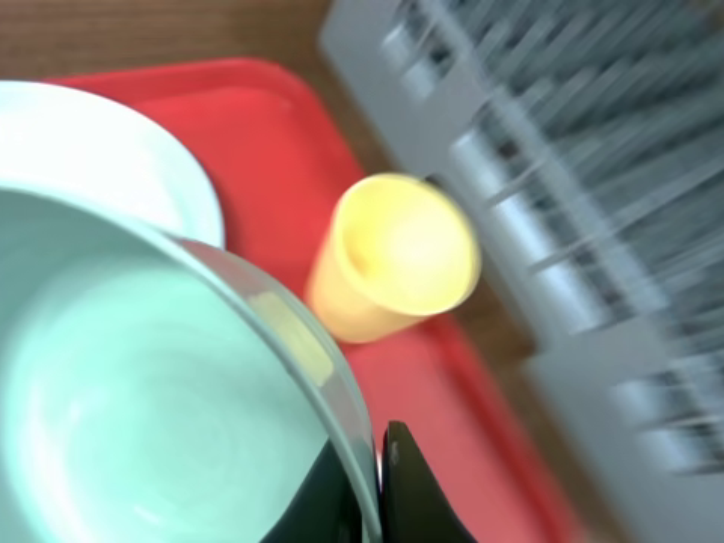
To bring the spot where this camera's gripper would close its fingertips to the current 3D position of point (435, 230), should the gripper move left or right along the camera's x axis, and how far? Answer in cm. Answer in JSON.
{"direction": "right", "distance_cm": 3.9}

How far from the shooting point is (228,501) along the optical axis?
0.121 metres

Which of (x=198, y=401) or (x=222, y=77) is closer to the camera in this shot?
(x=198, y=401)

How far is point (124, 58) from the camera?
336 mm

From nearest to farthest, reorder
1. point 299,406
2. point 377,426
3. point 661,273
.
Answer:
point 299,406, point 377,426, point 661,273

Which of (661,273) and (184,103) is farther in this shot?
(661,273)

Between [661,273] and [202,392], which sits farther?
[661,273]

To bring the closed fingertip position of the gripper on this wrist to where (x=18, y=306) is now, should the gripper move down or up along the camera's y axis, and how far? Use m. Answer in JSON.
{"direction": "up", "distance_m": 0.026}

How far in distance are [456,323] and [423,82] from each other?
168 mm

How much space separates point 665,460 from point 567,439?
0.061 m

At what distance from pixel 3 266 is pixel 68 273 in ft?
0.041

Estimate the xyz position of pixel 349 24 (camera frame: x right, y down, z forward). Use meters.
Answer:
(-0.009, -0.188, 0.373)

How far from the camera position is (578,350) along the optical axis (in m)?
0.304

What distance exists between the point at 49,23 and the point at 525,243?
344 millimetres

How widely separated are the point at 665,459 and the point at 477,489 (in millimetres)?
112

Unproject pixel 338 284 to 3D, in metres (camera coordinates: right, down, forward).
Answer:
(-0.011, 0.006, 0.244)

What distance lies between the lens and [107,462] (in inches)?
4.85

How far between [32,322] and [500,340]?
288mm

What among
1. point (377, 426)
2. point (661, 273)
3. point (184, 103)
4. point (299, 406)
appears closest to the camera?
point (299, 406)

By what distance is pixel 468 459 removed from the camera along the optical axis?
0.296 metres

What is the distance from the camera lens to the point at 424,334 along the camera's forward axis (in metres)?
0.322

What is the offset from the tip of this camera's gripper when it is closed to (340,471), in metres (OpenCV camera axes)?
(-0.005, -0.005, -0.024)

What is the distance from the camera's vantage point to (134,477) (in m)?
0.123

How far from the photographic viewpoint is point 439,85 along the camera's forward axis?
324 millimetres

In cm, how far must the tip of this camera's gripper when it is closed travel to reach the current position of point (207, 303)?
5.0

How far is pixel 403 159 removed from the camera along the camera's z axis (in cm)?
37.5

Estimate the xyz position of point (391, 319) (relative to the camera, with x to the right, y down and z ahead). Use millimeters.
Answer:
(15, 24, 246)
